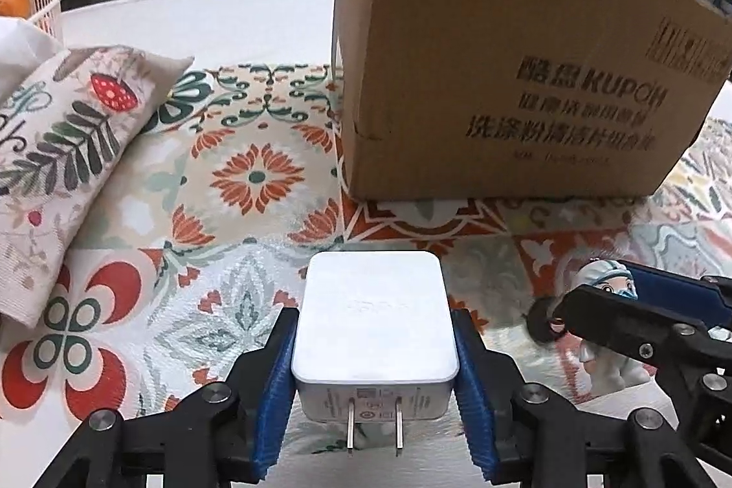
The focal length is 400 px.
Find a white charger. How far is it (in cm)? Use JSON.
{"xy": [377, 352], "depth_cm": 9.8}
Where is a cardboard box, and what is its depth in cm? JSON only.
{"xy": [509, 60], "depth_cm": 15.2}
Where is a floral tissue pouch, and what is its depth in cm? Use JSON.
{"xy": [49, 127], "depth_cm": 15.1}
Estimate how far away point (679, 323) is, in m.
0.089
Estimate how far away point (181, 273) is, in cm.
17.1
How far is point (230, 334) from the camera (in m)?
0.156
